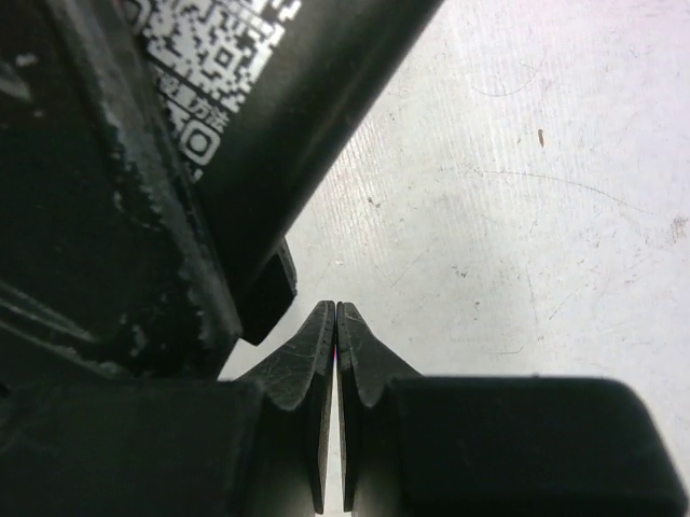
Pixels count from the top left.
- Compute the depth of the point at column 112, row 358 in camera coordinates.
- 1.9 inches
- How far do you reckon the point at column 426, row 237 is from the point at column 478, row 283?
- 2.0 inches
- What's the straight distance from the point at column 260, row 47 over to the point at column 686, row 243?
- 15.2 inches
- What's the z-distance of the point at column 478, row 283 from the camera?
- 12.0 inches
- Pick the farther one: the point at column 260, row 47 or the point at column 426, row 237.
- the point at column 426, row 237
- Give me the depth of the point at column 686, row 243.
- 12.6 inches
- The point at column 500, row 136 to the point at column 152, row 221, how far?
- 11.8 inches
- hey which is further back, the point at column 500, row 136 or the point at column 152, row 221
- the point at column 500, row 136
